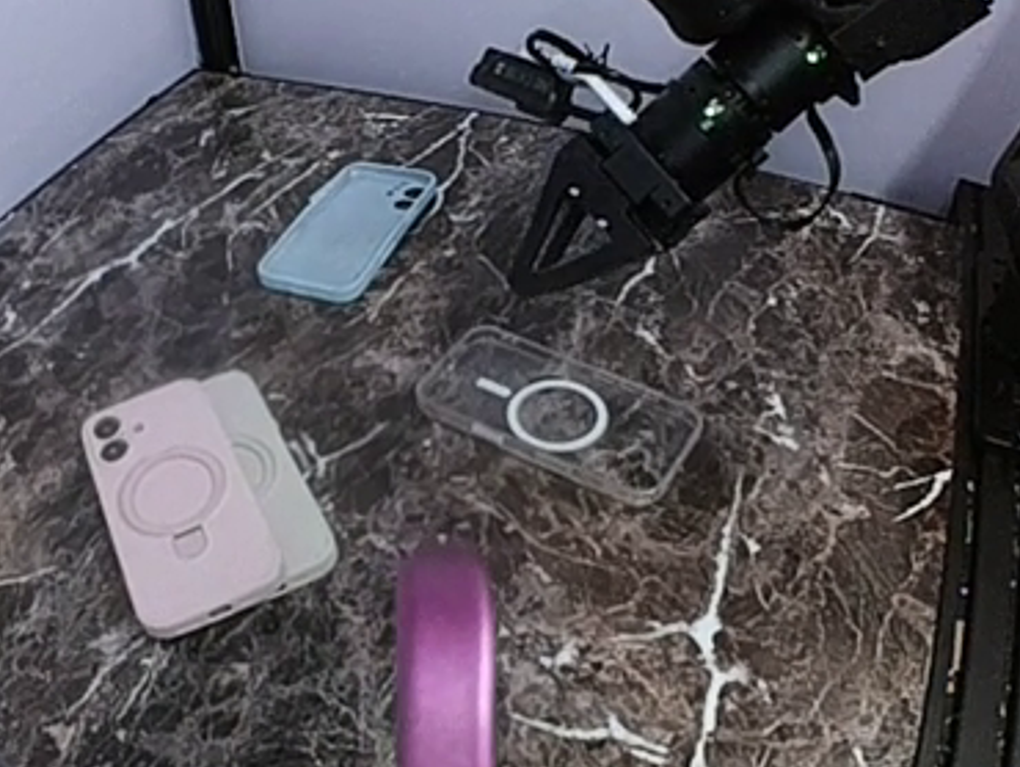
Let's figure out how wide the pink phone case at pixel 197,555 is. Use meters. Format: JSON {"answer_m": 0.074}
